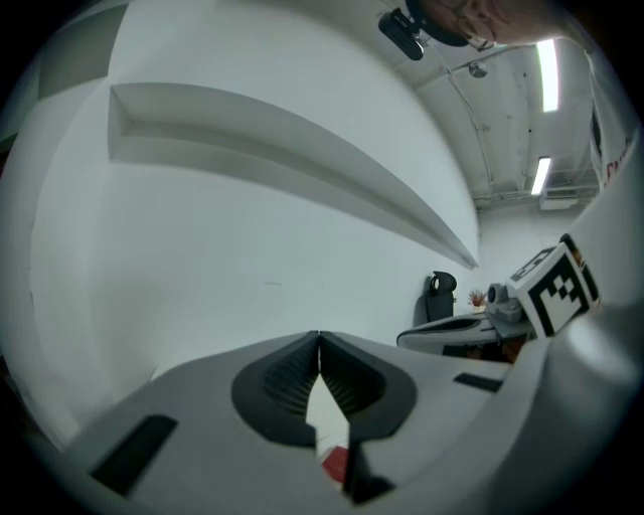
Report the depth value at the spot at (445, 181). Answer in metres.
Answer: roughly 0.951 metres
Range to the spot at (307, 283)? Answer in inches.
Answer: roughly 19.1 inches
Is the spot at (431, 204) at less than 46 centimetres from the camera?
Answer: no
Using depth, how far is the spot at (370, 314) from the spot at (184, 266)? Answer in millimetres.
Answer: roughly 707 millimetres
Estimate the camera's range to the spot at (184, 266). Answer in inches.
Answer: roughly 11.9 inches
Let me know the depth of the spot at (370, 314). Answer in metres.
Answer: roughly 0.653 metres
